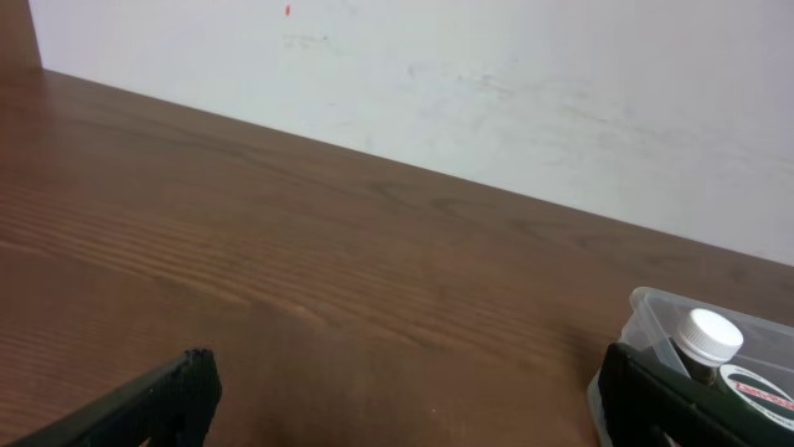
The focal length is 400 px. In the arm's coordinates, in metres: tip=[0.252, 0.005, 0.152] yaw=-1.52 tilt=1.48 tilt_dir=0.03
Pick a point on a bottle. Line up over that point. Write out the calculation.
Bottle: pixel (707, 337)
Where the gripper would land: below the image
Gap right in the image ≈ 0.207 m
Gap up in the image ≈ 0.105 m
Image right, in the arm's axes = (cos(yaw), sin(yaw)) = (cos(-1.52), sin(-1.52)) = (0.051, -0.999)
Image up, in the arm's axes = (-sin(yaw), cos(yaw)) = (0.999, 0.051)
Move = gap right · image right + gap up · image up = 0.207 · (0.051, -0.999) + 0.105 · (0.999, 0.051) = (0.115, -0.201) m
Target = tip + move = (0.252, 0.005) + (0.115, -0.201) = (0.367, -0.196) m
Distance to move = √(0.115² + (-0.201)²) = 0.232 m
Already lined up (within 0.02 m)? 0.232 ≥ 0.02, so no
